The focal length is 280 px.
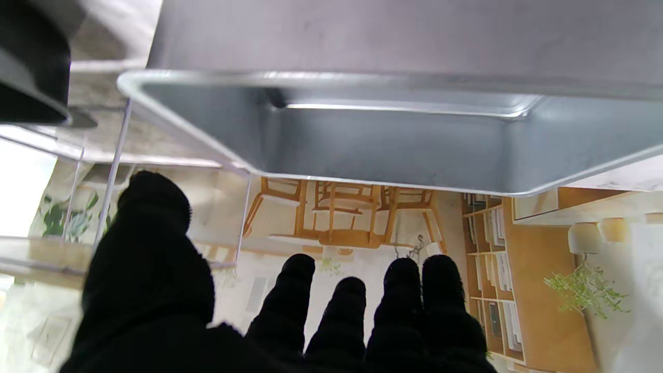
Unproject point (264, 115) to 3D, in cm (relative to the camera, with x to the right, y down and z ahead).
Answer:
(-5.2, -7.1, 24.5)

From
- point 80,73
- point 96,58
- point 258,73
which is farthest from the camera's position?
point 80,73

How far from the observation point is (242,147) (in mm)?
211

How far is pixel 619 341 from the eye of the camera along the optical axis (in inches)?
24.18

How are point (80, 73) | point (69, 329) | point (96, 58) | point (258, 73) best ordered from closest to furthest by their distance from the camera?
point (258, 73) < point (96, 58) < point (80, 73) < point (69, 329)

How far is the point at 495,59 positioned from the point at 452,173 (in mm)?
150

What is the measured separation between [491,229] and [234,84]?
815mm

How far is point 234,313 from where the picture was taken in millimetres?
741

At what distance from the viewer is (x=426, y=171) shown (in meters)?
0.236

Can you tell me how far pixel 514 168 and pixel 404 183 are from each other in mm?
84

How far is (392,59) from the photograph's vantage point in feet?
0.325

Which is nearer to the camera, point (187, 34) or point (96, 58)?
point (187, 34)

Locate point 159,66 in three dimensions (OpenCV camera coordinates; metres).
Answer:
(-0.065, -0.052, 0.110)

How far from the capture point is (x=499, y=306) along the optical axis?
661 millimetres

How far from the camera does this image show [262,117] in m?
0.242

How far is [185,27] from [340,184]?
755 millimetres

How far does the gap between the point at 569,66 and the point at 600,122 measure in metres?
0.087

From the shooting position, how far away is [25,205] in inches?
35.31

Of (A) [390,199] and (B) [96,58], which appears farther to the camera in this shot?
(A) [390,199]

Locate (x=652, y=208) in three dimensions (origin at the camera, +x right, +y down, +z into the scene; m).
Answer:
(0.768, 0.024, 0.648)

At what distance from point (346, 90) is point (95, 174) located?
1.050 m

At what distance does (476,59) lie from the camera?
9.5 centimetres

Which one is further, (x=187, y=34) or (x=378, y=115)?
(x=378, y=115)
